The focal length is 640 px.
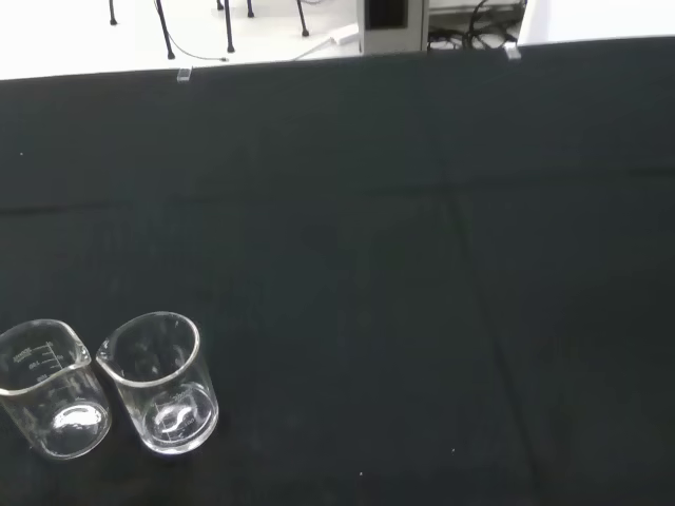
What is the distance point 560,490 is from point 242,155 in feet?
1.732

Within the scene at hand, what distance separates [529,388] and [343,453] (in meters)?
0.166

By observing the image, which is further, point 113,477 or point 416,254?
point 416,254

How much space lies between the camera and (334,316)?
0.603 m

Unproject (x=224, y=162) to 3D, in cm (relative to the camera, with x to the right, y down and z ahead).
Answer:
(-14.4, -11.3, 79.6)

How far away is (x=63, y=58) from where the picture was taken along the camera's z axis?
2613mm

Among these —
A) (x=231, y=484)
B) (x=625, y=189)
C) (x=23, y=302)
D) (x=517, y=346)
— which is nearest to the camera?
(x=231, y=484)

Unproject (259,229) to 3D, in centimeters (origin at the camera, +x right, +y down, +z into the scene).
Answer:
(-8.8, -2.7, 70.0)

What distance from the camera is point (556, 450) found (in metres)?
0.497

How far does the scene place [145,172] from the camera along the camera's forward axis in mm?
786

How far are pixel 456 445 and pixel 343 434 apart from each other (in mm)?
88

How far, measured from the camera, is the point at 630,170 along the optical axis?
29.63 inches

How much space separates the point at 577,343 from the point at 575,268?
0.096 meters

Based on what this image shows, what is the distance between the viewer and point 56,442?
0.499m

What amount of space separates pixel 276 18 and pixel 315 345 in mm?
2721

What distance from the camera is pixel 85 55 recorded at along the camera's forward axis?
263.1cm

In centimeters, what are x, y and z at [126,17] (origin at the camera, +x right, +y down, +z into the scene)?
(-95.5, -105.7, 289.6)

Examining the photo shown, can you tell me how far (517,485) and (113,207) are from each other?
0.518 metres

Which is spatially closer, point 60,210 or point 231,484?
point 231,484

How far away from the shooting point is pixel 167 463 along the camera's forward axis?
1.639 feet

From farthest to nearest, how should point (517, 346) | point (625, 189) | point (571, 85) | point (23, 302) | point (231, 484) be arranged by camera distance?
point (571, 85), point (625, 189), point (23, 302), point (517, 346), point (231, 484)

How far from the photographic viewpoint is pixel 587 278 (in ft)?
2.061
